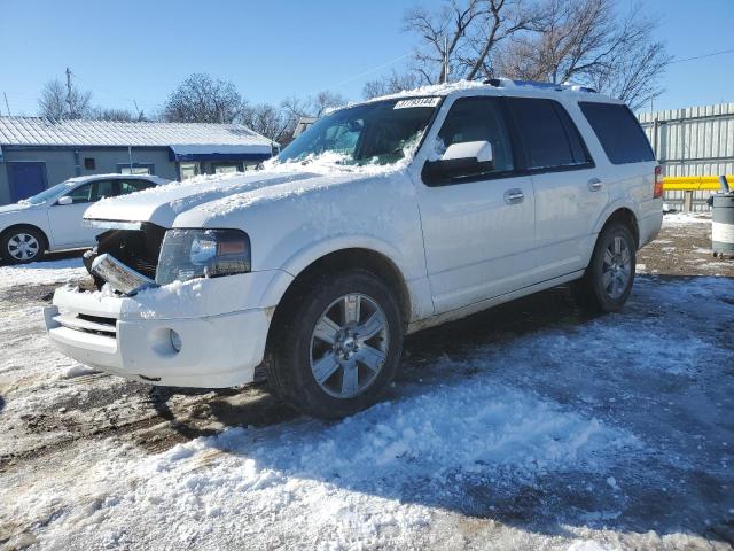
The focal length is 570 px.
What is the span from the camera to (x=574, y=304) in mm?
5789

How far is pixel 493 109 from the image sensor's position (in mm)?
4215

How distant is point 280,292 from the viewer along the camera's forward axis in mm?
2854

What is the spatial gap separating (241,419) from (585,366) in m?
2.35

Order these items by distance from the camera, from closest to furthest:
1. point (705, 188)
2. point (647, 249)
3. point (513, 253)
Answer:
point (513, 253)
point (647, 249)
point (705, 188)

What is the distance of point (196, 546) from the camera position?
2.20m

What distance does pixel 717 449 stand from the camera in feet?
9.24

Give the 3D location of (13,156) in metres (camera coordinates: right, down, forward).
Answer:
(-13.21, -4.43, 21.31)

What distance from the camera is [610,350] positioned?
14.1 ft

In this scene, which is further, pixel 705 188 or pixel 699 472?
pixel 705 188

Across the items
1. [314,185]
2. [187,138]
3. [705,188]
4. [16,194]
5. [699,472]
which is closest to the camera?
[699,472]

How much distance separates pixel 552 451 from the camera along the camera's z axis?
2793mm

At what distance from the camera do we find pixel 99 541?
2254 mm

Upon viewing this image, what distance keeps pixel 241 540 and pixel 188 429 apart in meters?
1.11

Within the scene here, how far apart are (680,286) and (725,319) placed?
4.97ft

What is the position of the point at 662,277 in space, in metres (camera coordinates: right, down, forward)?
(3.64, 0.02, 7.03)

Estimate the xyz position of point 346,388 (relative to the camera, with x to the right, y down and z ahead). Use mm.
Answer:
(-113, 638, 3223)

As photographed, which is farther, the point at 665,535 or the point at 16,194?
the point at 16,194

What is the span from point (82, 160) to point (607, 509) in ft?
80.9

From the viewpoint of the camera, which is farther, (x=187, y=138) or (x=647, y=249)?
(x=187, y=138)

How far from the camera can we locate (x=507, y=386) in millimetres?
3615

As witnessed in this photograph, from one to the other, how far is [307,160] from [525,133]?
5.49 ft

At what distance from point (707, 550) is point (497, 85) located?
3.42 metres
